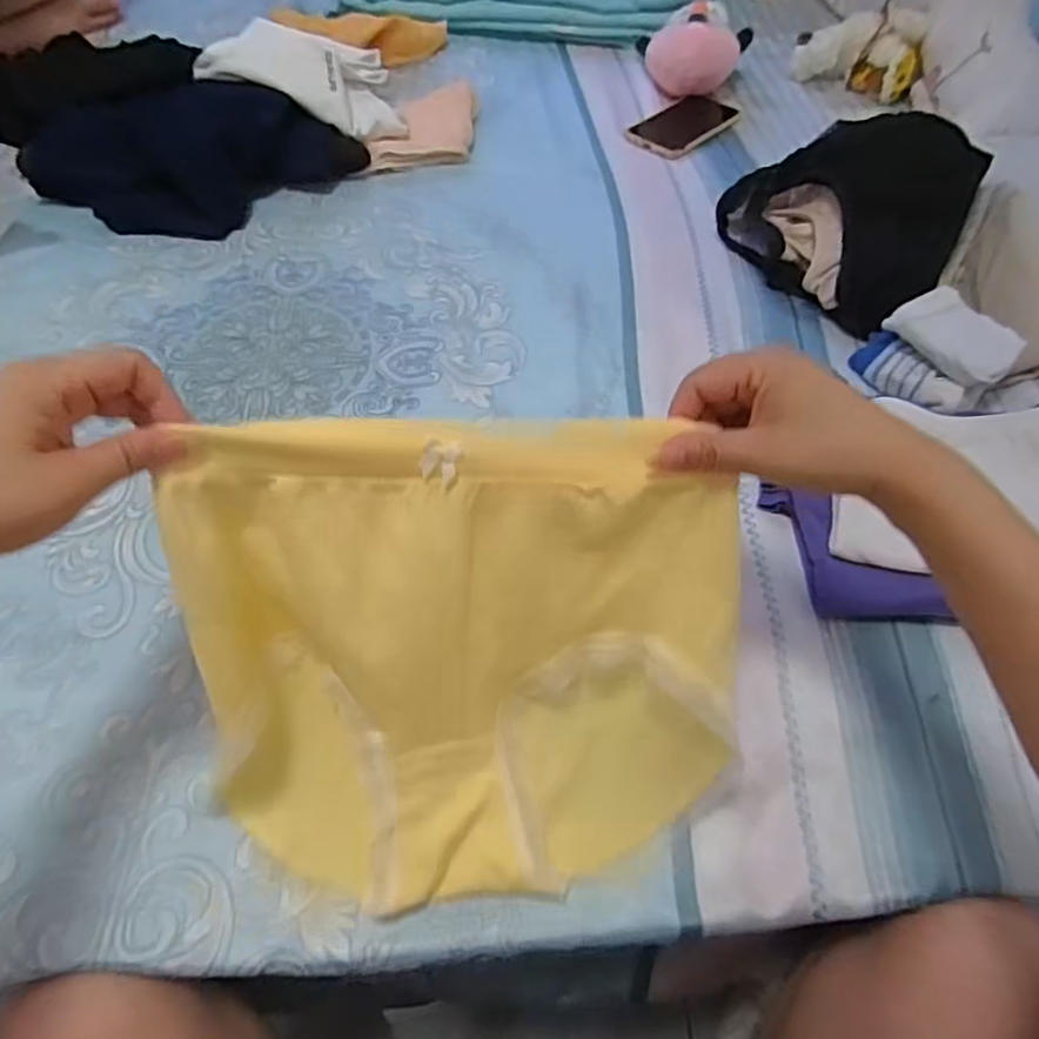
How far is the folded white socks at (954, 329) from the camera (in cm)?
58.8
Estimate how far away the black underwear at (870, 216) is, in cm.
67.4
